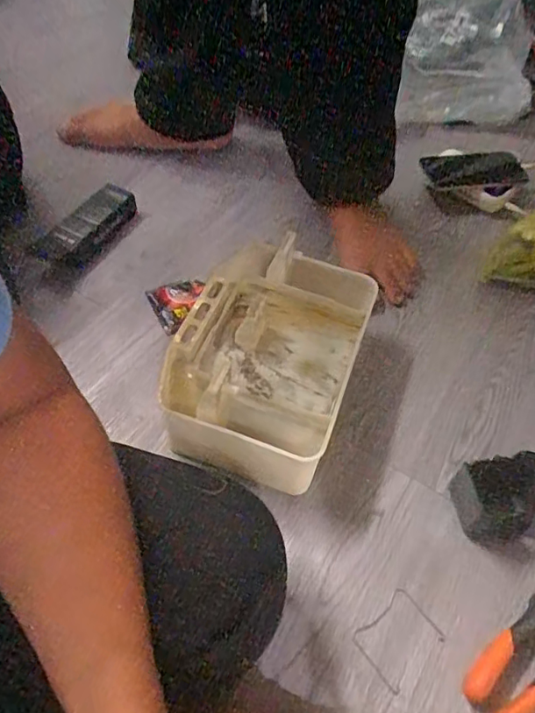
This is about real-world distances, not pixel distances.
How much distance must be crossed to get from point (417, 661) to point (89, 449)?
0.33 meters

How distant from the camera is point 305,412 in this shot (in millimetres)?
521

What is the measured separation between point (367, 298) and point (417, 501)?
21.4cm

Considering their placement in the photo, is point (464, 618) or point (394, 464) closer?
point (464, 618)

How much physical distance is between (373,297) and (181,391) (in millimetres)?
222

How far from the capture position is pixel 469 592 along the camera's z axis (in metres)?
0.50

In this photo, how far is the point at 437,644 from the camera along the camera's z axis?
0.47 m

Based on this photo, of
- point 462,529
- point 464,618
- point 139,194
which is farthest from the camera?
point 139,194

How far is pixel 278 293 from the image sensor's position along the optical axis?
0.61 meters

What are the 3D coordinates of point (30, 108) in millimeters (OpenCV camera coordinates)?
(-374, -392, 870)

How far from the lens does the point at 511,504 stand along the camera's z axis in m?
0.52

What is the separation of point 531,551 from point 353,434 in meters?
0.20

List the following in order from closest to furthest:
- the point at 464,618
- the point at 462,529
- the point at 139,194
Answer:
the point at 464,618, the point at 462,529, the point at 139,194

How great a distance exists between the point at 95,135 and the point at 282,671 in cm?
77.9

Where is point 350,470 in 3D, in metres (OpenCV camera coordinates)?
(0.086, 0.119, 0.572)

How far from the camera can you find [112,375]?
649 mm

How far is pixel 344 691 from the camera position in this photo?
0.45 metres

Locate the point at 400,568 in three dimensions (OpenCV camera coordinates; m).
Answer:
(0.123, 0.197, 0.511)

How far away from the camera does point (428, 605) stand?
0.49m

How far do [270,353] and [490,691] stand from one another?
349mm

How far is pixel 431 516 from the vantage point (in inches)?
21.48

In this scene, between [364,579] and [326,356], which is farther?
[326,356]

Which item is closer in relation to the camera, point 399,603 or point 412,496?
point 399,603
